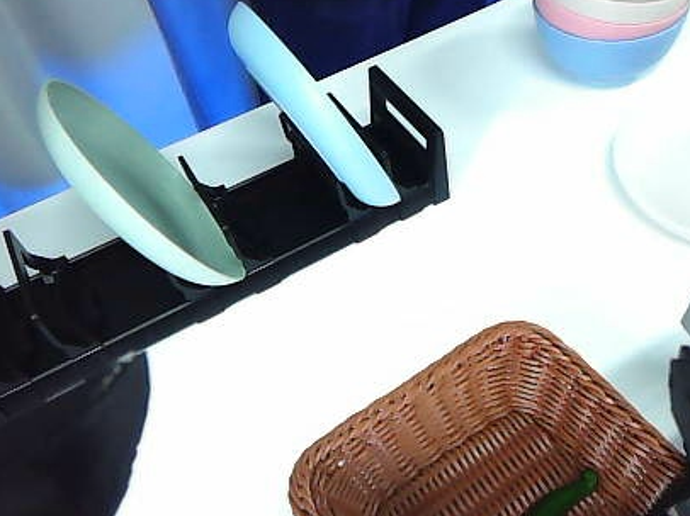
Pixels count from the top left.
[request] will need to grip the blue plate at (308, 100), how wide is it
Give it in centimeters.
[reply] About 3 cm across.
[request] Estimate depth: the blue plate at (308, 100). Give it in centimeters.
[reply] Its depth is about 54 cm.
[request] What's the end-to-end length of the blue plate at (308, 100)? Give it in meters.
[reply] I'd say 0.19 m.
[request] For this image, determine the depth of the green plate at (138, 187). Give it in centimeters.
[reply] I'd say 56 cm.
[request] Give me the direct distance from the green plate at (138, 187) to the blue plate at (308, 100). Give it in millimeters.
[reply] Roughly 141 mm in a straight line.
